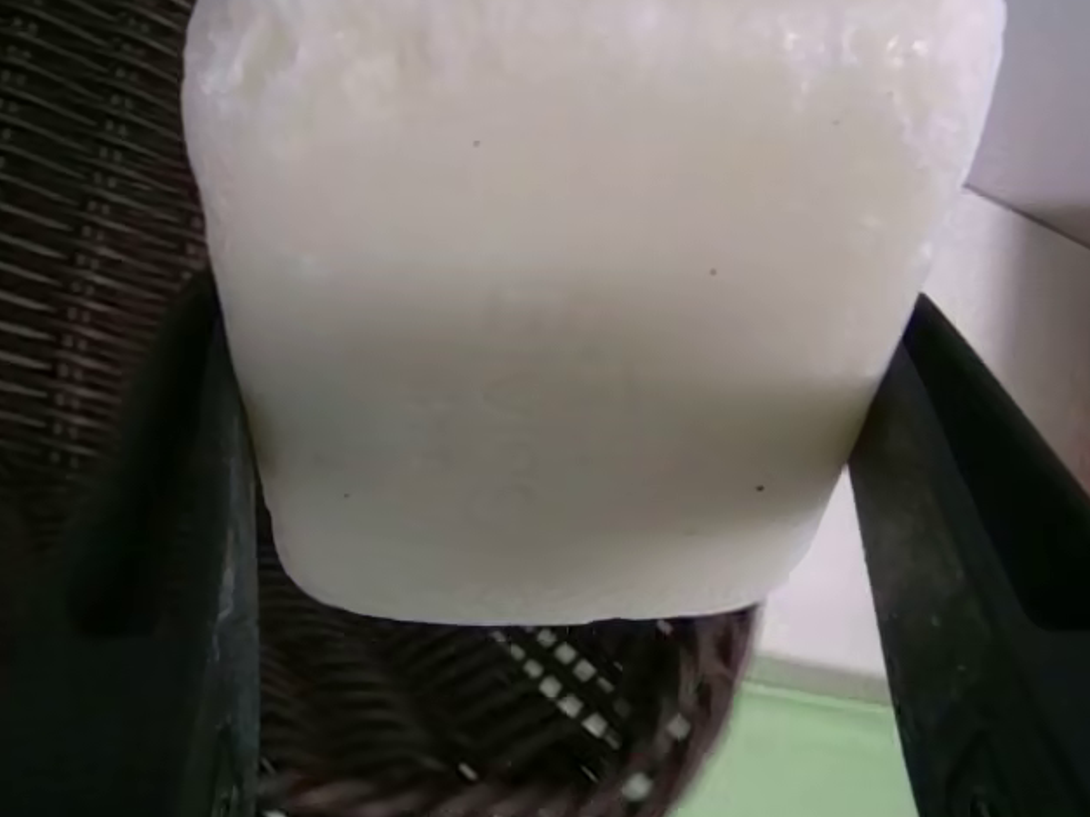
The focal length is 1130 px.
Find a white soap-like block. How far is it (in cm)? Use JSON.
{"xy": [590, 72], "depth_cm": 7.8}
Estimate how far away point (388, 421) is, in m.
0.097
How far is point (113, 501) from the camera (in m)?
0.082
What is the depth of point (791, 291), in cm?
8.8
